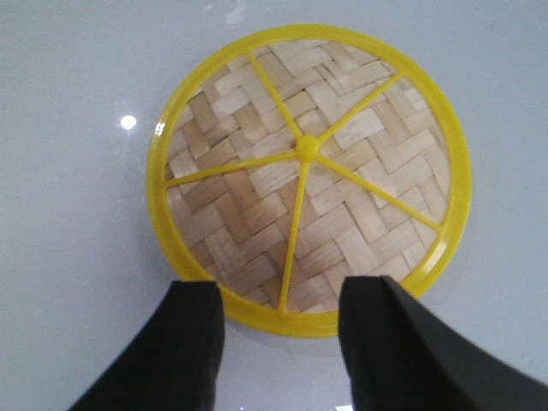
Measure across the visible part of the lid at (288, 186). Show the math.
True span: about 22.1 cm
Opposite edges: (162, 245), (454, 109)
Span in pixels = sqrt((454 - 162)^2 + (245 - 109)^2) = 322 px
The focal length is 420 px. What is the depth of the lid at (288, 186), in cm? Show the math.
Distance = focal length * true span / span in pixels = 420 * 22.1 / 322 = 28.8 cm
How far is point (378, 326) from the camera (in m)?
0.092
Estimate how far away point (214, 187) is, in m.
0.274
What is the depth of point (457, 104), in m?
0.319
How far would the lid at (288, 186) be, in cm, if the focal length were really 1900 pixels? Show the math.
Distance = focal length * true span / span in pixels = 1900 * 22.1 / 322 = 130.4 cm
